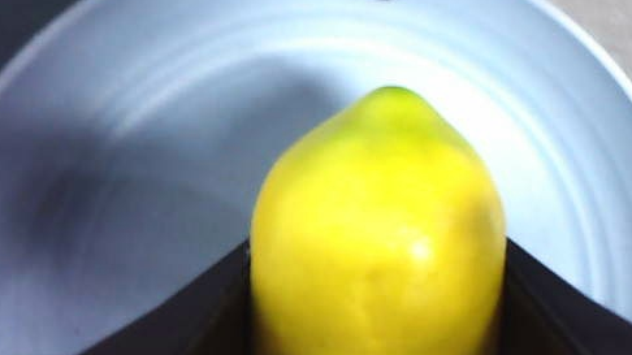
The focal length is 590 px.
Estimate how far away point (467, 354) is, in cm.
10.6
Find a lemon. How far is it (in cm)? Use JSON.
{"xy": [379, 233], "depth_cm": 9.9}
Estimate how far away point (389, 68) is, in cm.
20.3
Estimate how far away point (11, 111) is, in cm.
16.2
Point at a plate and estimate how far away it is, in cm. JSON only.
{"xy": [112, 160], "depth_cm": 19.5}
